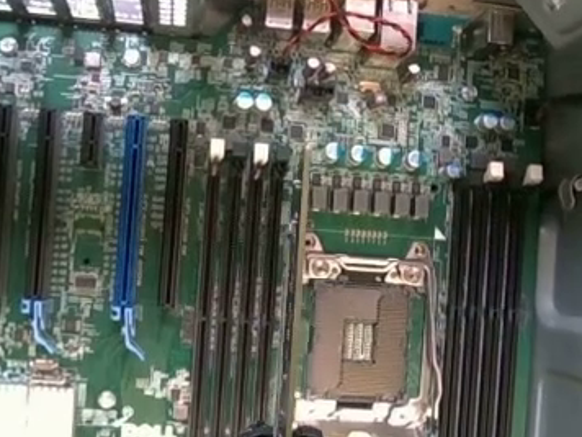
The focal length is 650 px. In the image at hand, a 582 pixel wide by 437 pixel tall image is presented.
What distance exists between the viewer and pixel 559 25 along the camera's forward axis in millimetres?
289

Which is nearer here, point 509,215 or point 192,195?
point 192,195

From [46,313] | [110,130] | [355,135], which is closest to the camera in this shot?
[46,313]

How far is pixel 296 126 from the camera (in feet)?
1.065

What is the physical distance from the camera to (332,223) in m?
0.324

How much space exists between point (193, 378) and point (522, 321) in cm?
16.9

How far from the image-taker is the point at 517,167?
34.0cm

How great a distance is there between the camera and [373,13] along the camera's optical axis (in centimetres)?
30.7

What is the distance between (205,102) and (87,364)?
0.456ft

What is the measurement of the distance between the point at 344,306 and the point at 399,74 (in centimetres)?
12.0

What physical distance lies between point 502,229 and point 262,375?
0.142 m

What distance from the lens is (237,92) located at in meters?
0.321

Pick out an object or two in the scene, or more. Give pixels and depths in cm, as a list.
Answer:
- socket (362,337): 32.0 cm

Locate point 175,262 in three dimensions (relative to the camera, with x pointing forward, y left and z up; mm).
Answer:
(299, 54, -21)

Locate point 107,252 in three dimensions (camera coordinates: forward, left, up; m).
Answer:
(0.303, 0.088, -0.016)

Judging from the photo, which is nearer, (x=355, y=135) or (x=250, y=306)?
(x=250, y=306)

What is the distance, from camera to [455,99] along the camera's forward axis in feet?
1.124

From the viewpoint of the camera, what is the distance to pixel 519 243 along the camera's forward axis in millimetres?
338
